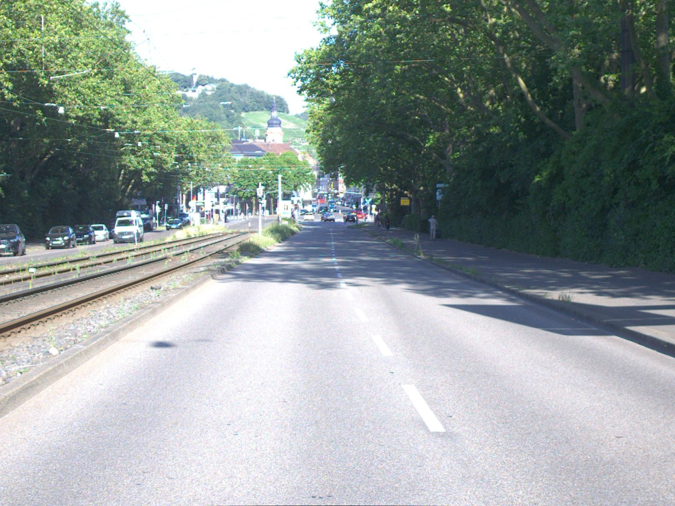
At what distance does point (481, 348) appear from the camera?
17.4 m

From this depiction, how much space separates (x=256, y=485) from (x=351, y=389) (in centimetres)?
477

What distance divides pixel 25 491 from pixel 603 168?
37074 mm

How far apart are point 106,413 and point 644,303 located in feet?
46.2

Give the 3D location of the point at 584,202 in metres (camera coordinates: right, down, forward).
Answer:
(7.93, -1.61, 46.55)

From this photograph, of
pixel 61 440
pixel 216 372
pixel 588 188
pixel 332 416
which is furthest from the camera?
pixel 588 188

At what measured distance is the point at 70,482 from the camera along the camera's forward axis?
27.2 ft

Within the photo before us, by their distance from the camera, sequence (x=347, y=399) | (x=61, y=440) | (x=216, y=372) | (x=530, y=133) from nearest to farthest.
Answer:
(x=61, y=440), (x=347, y=399), (x=216, y=372), (x=530, y=133)

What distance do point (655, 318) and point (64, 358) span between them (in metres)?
9.87

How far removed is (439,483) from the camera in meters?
8.45

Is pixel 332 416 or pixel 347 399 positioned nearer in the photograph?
pixel 332 416

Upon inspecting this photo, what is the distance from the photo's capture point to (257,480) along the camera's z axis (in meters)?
8.48

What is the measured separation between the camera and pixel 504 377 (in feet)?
46.7

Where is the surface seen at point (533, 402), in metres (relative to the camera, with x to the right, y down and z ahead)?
(1.66, 1.27, 12.29)

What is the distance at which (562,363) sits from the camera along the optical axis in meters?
15.7

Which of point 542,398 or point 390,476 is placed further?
point 542,398

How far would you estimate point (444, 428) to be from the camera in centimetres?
1077

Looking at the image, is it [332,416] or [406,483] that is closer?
[406,483]

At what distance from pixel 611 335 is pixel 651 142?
54.5 ft

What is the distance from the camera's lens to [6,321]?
20.4 metres

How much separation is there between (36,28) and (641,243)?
148ft

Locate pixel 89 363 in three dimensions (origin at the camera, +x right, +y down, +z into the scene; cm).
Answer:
(-259, 114, 1506)

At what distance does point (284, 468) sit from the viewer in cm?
896
